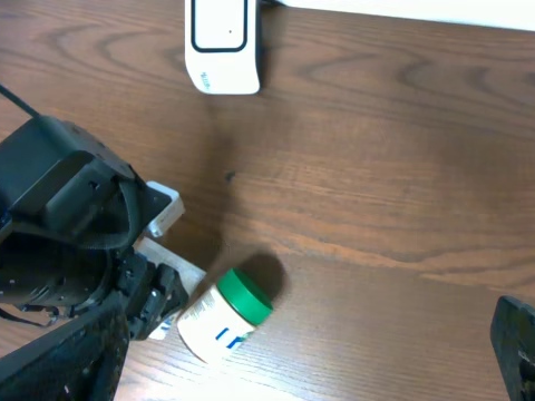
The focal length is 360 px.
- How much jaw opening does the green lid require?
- about 1.3 in
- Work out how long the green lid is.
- about 2.5 in
